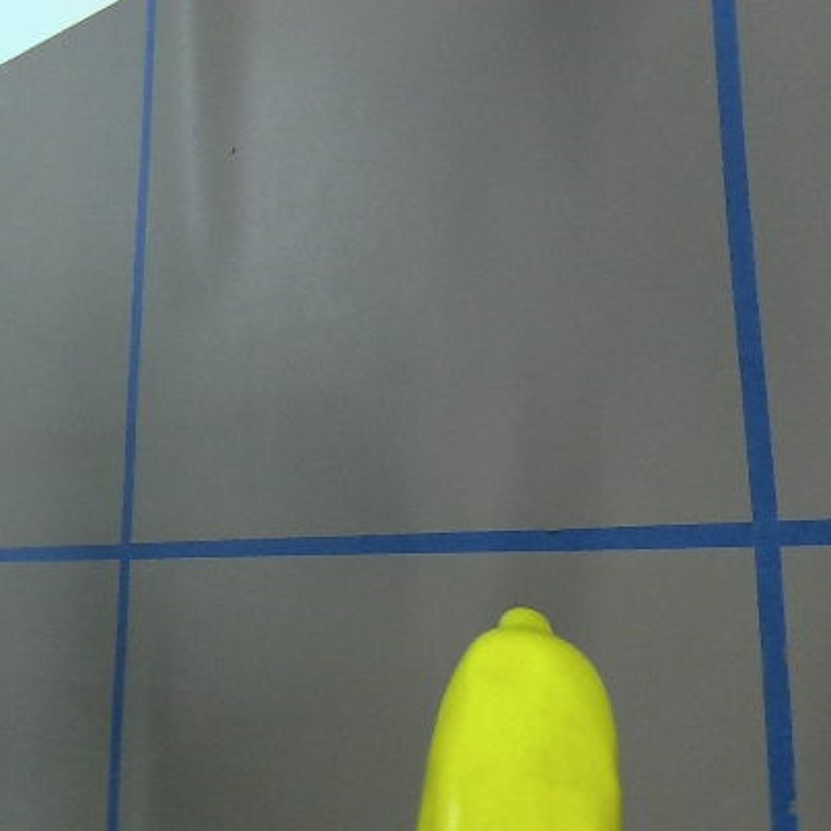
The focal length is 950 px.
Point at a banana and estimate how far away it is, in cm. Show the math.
Position in the image: (519, 821)
Opposite edges: (431, 756), (621, 793)
Size in pixels = sqrt((621 - 431)^2 + (793 - 756)^2) = 194 px
True size: about 3.6 cm
Depth = focal length * true size / size in pixels = 950 * 3.6 / 194 = 17.6 cm
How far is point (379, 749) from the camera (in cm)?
47.3
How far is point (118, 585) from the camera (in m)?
0.605
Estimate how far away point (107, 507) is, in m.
0.623
